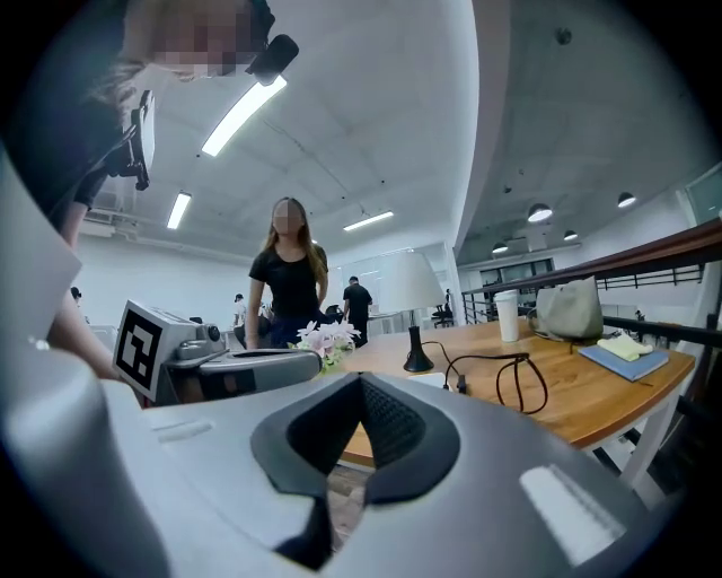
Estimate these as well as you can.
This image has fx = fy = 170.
Which of the spot at pixel [284, 143] and the spot at pixel [410, 182] is at the greater distance from the camera?
Answer:
The spot at pixel [410, 182].
Tell me the distance between the spot at pixel [376, 280] and the spot at pixel [410, 182]. Answer in cm.
Answer:
260 centimeters.
I'd like to know which is nearer the camera: the spot at pixel [474, 243] or the spot at pixel [247, 184].
Answer:
The spot at pixel [247, 184].
Depth ordering question: the spot at pixel [376, 280] in front of the spot at pixel [375, 326] relative to the camera? Return a boolean.
Answer:
False
Camera-to-spot at pixel [252, 224] range, in cm?
Answer:
418 centimeters.
Can you estimate how far the spot at pixel [247, 184] is from the spot at pixel [284, 143], in cm?
Answer:
127 centimeters.
Measure the straight-line distance from the spot at pixel [474, 243] to the spot at pixel [252, 224]. Answer in cm.
Answer:
706 centimeters.
